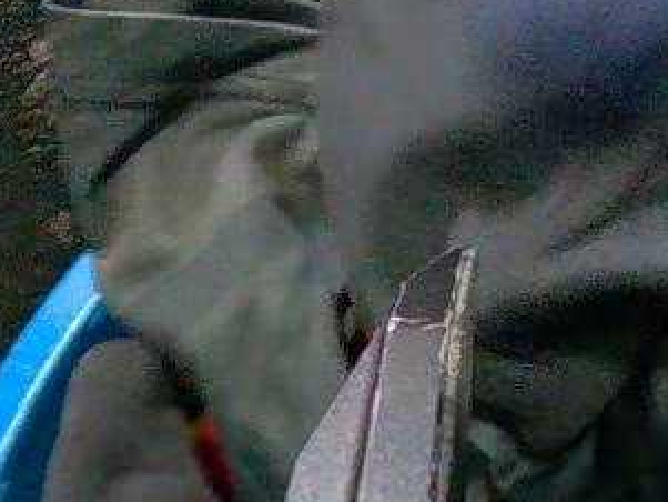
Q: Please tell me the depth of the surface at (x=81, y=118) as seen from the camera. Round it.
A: Around 0.22 metres.
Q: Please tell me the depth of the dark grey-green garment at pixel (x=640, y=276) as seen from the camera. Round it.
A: Around 0.09 metres.
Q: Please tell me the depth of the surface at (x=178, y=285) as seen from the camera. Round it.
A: Around 0.21 metres.
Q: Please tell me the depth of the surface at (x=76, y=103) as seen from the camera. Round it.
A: Around 0.22 metres.
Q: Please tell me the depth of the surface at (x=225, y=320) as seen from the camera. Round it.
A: Around 0.20 metres.
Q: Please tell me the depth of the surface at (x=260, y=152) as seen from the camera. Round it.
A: Around 0.21 metres.
